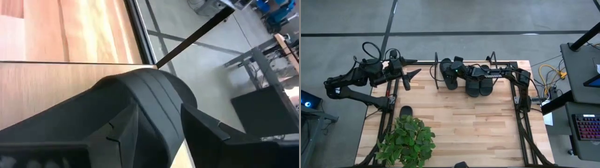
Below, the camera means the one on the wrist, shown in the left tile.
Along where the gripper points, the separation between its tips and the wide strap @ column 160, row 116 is 2.6 cm.
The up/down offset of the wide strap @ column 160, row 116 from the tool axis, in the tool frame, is 2.4 cm down.
